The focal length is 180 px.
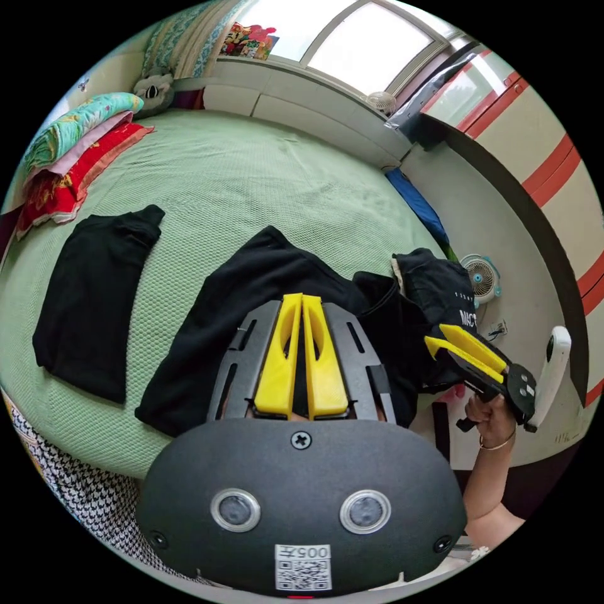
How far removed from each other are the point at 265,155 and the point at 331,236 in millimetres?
488

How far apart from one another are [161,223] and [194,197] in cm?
11.2

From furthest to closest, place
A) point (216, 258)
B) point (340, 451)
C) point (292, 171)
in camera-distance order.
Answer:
1. point (292, 171)
2. point (216, 258)
3. point (340, 451)

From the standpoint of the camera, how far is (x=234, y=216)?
35.9 cm

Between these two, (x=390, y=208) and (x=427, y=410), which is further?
(x=427, y=410)

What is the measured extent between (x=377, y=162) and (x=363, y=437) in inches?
75.56

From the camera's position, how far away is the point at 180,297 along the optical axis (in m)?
0.251

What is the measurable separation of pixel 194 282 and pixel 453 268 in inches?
27.33

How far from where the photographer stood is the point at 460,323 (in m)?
0.367

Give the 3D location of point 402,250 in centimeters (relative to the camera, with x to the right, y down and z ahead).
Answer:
(39.8, -23.6, 64.1)

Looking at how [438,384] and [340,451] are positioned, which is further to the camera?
[438,384]

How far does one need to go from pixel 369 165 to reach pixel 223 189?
1362mm

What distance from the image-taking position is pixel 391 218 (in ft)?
2.470

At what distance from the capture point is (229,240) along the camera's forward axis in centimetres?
33.0

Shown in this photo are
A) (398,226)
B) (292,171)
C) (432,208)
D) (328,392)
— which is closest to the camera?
(328,392)

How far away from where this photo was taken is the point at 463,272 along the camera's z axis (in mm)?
444

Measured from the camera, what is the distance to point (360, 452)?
0.044 meters

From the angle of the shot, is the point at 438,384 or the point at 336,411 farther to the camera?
the point at 438,384

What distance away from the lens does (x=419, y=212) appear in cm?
99.9

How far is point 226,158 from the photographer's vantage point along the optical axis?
446 millimetres

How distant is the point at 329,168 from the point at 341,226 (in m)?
0.510

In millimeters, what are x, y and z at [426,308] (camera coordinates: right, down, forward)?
(305, 1, 383)

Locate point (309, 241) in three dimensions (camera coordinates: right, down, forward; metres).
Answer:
(0.011, -0.167, 0.428)
